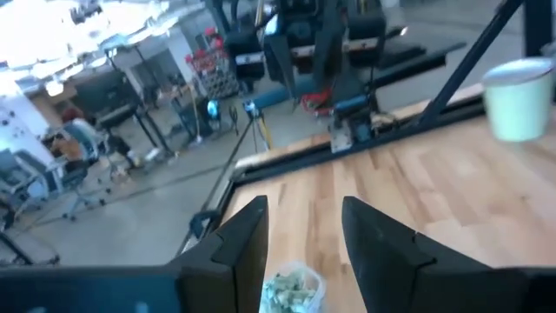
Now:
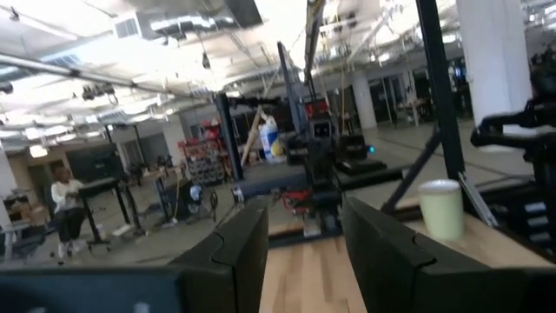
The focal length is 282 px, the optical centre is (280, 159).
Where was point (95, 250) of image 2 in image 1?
[134, 175]
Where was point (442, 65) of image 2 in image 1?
out of view
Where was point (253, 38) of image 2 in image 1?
out of view
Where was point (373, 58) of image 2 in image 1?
out of view
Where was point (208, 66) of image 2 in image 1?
out of view
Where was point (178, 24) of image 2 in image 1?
out of view
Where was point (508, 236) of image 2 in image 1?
out of view
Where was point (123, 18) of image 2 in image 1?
out of view
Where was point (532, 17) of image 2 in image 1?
out of view
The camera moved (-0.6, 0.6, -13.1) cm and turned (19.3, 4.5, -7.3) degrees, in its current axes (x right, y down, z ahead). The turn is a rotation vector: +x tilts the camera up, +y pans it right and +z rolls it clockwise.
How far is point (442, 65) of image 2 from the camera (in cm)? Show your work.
Match in image 1: out of view, so can't triangulate
Estimated depth ≈ 71.0 cm
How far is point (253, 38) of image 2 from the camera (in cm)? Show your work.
Match in image 1: out of view, so can't triangulate
Estimated depth ≈ 441.7 cm
